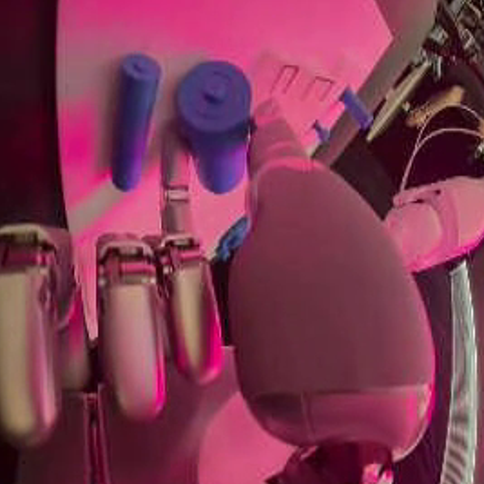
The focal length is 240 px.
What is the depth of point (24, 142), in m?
0.074
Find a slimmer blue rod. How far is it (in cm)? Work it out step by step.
Location: (135, 122)
Edges: (126, 191), (141, 54)
Size in pixels = √((141 − 126)² + (191 − 54)²) = 138 px
Physical size ≈ 5.0 cm
Distance = focal length × physical size / size in pixels = 240 × 5.0 / 138 = 8.7 cm
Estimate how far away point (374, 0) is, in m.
0.164
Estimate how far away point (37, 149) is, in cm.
8.0
